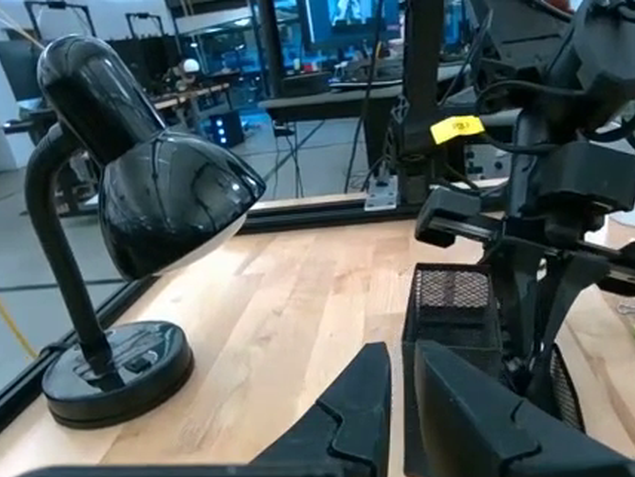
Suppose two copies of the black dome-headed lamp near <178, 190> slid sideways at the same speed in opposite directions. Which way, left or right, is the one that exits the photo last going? right
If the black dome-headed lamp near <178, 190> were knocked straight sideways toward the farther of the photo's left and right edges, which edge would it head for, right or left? right
